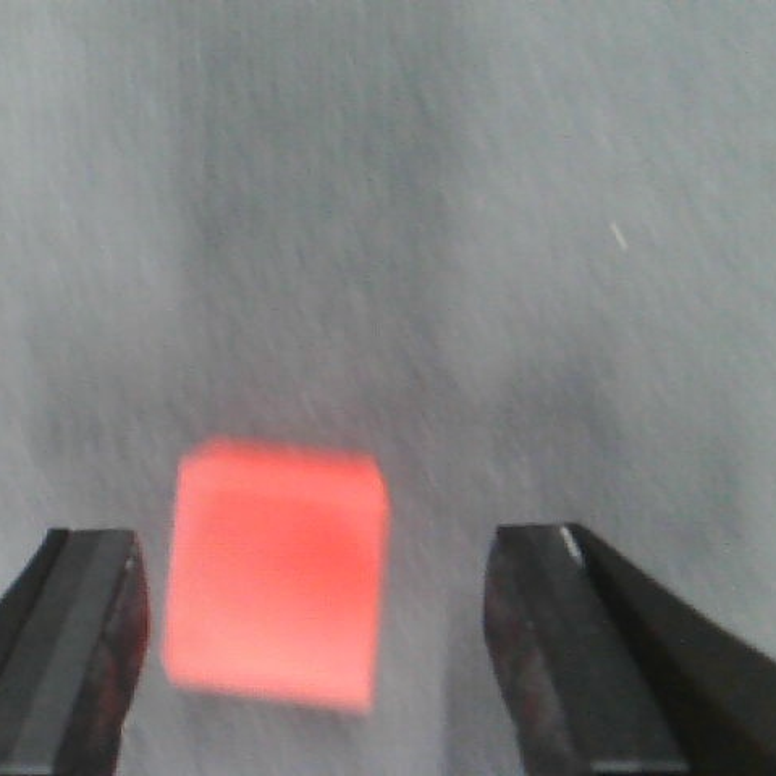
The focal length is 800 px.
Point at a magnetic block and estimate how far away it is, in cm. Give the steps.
Position in the image: (282, 526)
Endpoints: (170, 565), (381, 584)
Apparent size = sqrt((381 - 170)^2 + (584 - 565)^2) = 212 px
True size ≈ 3.5 cm
Depth = focal length * true size / apparent size = 800 * 3.5 / 212 = 13.2 cm
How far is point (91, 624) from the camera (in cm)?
9.4
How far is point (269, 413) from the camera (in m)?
0.168
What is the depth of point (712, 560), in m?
0.165
